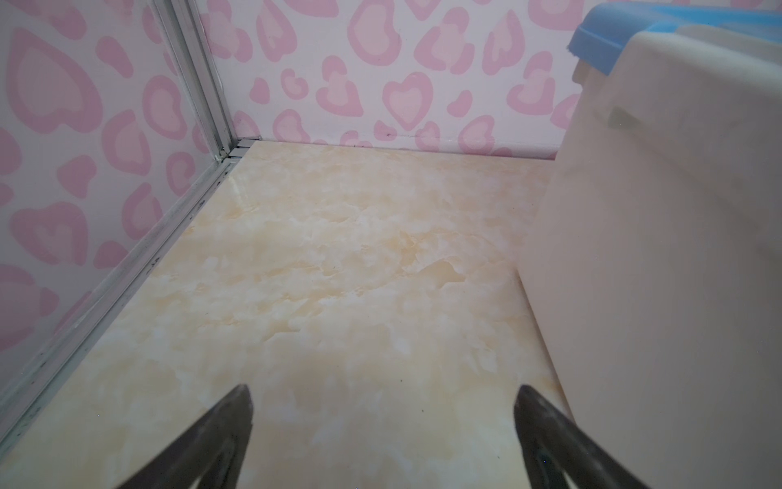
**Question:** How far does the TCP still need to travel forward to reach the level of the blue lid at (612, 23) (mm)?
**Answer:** 100 millimetres.

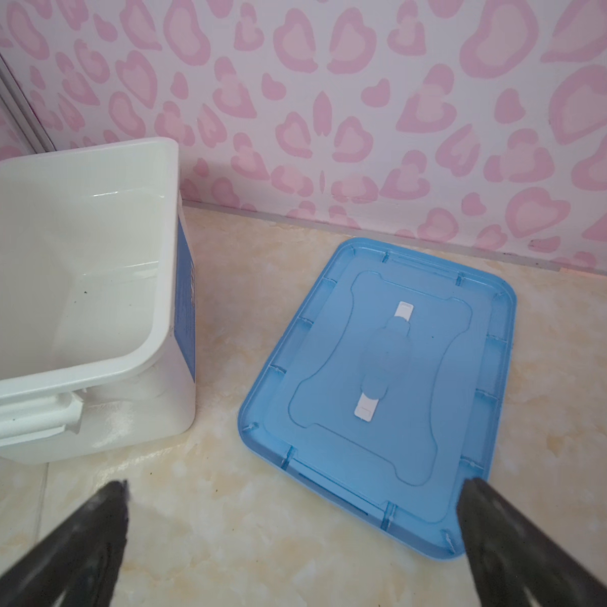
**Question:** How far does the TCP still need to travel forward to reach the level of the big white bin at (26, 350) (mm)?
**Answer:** 276 millimetres.

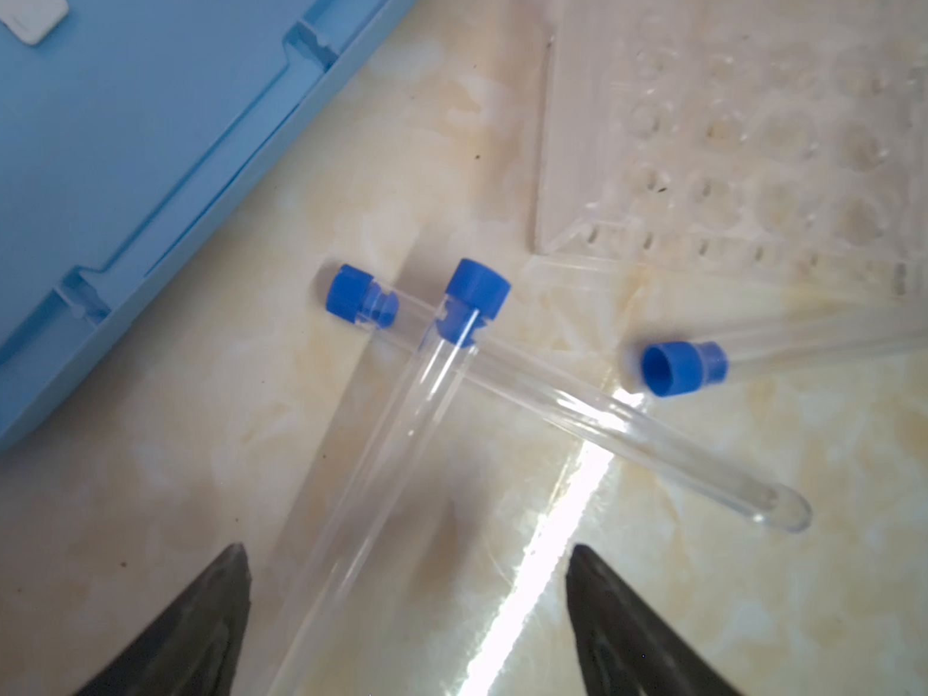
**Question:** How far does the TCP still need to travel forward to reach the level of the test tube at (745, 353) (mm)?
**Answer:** 55 millimetres.

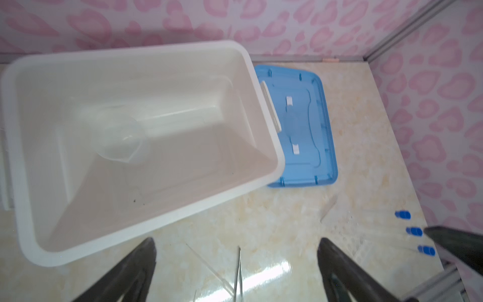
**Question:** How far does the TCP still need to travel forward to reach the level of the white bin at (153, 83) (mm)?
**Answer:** 260 millimetres.

